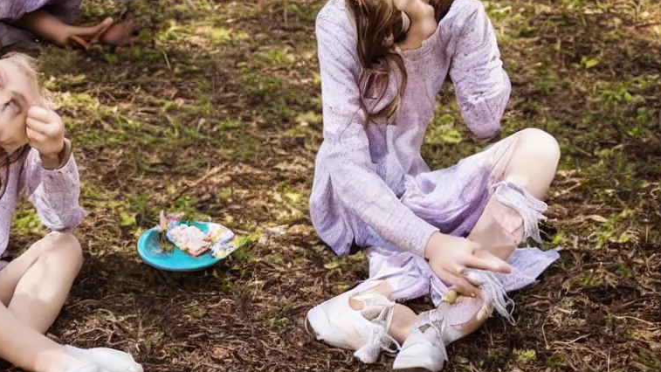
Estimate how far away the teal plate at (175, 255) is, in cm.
262.7
